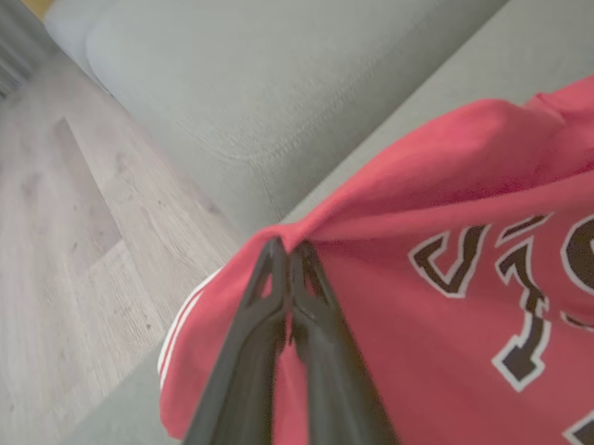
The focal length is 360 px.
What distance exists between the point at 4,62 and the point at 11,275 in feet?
7.78

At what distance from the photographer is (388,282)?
0.12 m

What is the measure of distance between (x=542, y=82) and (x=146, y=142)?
1.26 meters

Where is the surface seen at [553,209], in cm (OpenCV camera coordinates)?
(8.9, -0.4, 12.5)

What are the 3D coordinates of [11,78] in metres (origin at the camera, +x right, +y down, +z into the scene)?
(-2.205, -1.118, 2.663)

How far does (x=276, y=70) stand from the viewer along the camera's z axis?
462 mm

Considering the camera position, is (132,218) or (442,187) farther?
(132,218)

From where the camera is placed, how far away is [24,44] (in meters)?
2.62

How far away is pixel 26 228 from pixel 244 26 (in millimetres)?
1228

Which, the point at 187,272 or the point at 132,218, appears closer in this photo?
the point at 187,272

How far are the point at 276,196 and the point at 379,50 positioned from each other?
0.21 meters

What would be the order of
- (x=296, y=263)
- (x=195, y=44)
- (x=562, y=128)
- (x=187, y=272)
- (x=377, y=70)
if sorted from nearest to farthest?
(x=296, y=263), (x=562, y=128), (x=377, y=70), (x=195, y=44), (x=187, y=272)

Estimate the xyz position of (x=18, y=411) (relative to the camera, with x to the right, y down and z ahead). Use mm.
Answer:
(-656, 448, 811)

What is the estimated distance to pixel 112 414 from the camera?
27.2cm

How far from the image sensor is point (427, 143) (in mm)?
115

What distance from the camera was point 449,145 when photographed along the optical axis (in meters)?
0.11

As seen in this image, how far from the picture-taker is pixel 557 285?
0.15 meters

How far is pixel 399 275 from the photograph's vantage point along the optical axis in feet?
0.40

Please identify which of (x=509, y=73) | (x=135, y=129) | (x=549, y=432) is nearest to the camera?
(x=549, y=432)

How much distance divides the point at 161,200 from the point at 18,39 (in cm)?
265.7

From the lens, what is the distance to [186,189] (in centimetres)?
101.7

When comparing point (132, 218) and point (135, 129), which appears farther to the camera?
point (135, 129)
